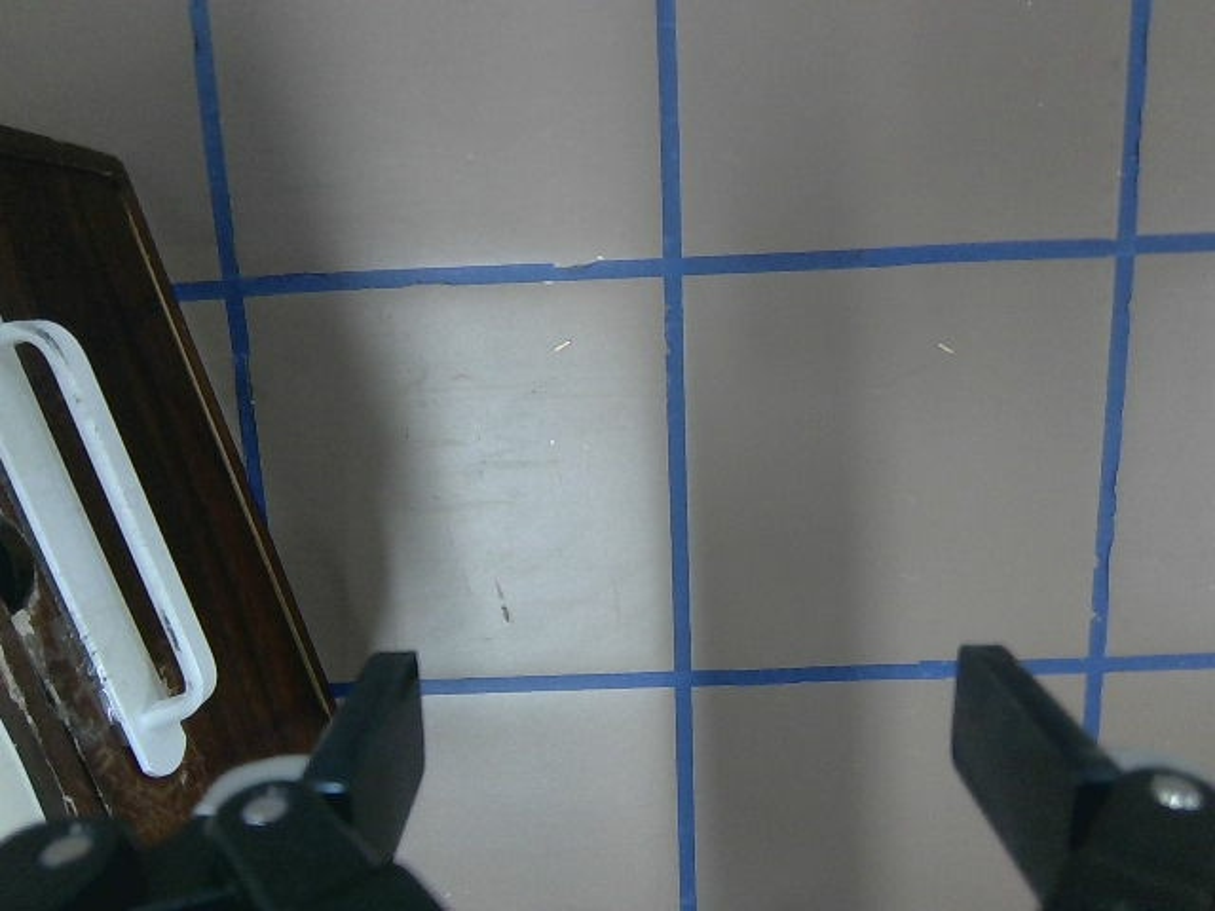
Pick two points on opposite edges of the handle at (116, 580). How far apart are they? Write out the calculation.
True size ~ 17.3 cm
Opposite edges: (7, 322), (185, 742)
Apparent size = sqrt((185 - 7)**2 + (742 - 322)**2) = 456 px
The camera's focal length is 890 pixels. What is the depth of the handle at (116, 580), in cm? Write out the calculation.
Distance = focal length * true size / apparent size = 890 * 17.3 / 456 = 33.8 cm
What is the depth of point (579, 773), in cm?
52.4
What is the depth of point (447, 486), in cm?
48.9
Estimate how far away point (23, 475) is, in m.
0.32
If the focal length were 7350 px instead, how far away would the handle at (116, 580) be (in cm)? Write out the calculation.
Distance = focal length * true size / apparent size = 7350 * 17.3 / 456 = 278.8 cm
